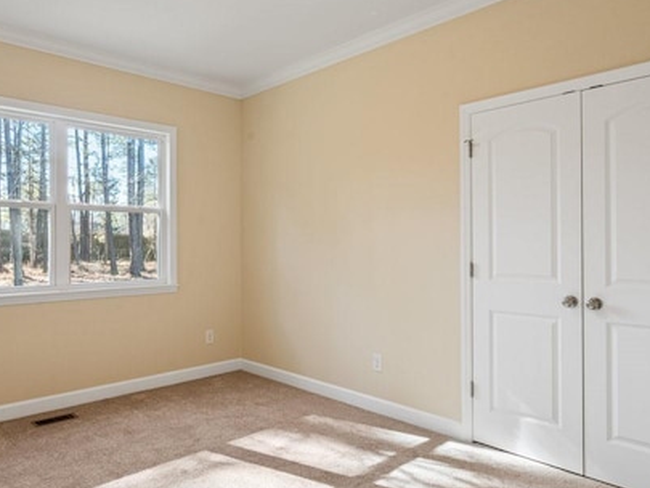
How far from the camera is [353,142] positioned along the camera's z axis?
13.0 ft

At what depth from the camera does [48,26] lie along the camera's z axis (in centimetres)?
342

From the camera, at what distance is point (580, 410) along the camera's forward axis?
9.23 feet

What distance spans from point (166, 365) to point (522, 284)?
306cm

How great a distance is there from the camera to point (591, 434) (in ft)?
9.08

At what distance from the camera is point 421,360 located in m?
3.54

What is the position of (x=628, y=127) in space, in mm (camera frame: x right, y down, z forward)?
(1521, -585, 2661)

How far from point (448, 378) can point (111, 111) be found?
11.0 feet

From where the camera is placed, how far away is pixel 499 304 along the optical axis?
3.13 metres

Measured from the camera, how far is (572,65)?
2.87 meters

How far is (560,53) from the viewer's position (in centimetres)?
291

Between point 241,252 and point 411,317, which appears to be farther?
point 241,252

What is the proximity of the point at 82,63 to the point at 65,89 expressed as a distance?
27 cm

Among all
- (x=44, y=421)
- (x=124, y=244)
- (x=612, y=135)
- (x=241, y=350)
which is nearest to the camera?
(x=612, y=135)

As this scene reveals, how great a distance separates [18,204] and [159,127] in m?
1.36

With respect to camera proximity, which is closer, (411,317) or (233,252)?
(411,317)

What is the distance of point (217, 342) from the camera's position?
15.7 feet

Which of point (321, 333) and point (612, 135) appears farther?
point (321, 333)

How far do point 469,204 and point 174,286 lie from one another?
2.67 meters

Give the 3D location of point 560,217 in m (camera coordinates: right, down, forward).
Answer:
(1.30, -0.14, 2.88)

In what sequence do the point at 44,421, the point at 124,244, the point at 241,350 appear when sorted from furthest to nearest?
the point at 241,350
the point at 124,244
the point at 44,421

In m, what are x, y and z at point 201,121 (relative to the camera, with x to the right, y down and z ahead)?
(-1.19, -1.17, 4.69)

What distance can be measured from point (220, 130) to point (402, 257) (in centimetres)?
232
